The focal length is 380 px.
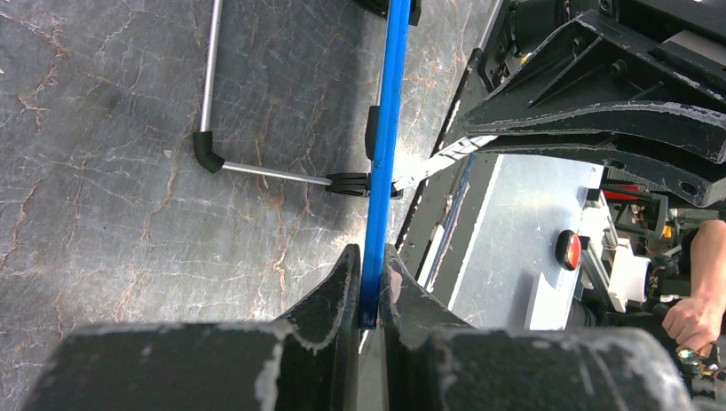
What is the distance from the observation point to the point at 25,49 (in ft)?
0.570

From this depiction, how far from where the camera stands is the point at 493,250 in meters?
0.510

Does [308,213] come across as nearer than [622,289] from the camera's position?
Yes

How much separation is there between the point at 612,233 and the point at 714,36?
0.880 meters

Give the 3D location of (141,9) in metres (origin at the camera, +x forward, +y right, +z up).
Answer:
(0.203, -0.116, 0.103)

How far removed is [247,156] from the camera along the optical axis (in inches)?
9.92

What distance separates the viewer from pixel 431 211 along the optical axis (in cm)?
40.4

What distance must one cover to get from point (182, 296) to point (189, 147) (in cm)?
8.8

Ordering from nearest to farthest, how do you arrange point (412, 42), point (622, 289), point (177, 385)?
point (177, 385) → point (412, 42) → point (622, 289)

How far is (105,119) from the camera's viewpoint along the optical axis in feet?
0.644

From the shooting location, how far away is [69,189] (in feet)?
0.620

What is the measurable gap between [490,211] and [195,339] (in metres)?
0.494

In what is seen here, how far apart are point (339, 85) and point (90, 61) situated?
0.530 ft

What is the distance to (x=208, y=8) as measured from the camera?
227 mm

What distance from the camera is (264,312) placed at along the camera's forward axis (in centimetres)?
27.2

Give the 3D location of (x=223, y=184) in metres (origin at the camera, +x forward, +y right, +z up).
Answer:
(0.243, -0.087, 0.013)

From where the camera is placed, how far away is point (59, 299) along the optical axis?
0.190 meters

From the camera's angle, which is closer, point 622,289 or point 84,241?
point 84,241

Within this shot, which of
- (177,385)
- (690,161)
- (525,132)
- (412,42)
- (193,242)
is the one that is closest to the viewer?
(177,385)

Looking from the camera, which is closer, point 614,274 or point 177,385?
point 177,385

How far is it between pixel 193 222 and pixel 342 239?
0.121 meters

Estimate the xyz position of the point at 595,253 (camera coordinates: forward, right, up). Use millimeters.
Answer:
(816, 507, -104)

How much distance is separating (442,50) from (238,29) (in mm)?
229
